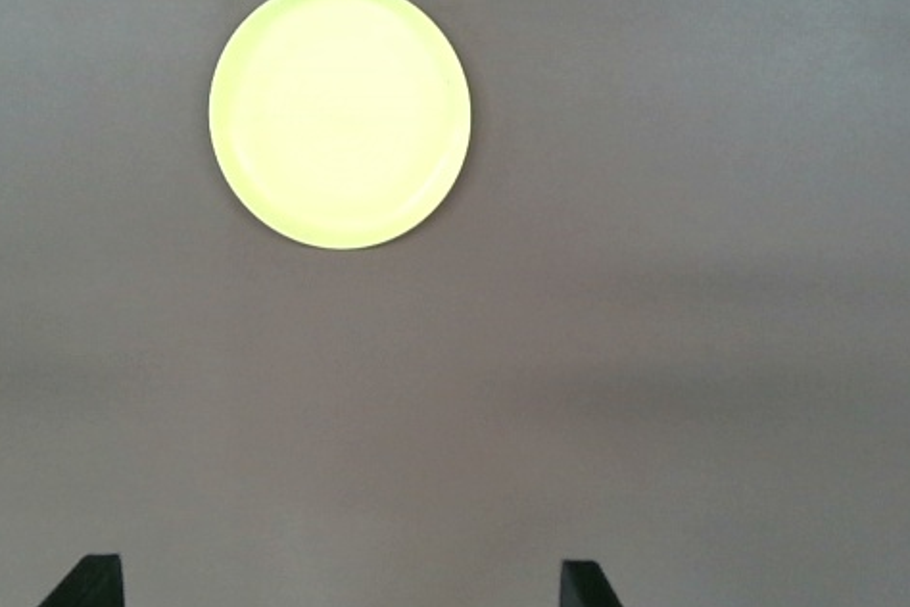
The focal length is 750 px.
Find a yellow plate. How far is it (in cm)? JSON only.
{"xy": [338, 112], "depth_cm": 54.0}
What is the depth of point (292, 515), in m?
0.633
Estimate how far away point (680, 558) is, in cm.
64.5
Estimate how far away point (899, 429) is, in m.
0.612
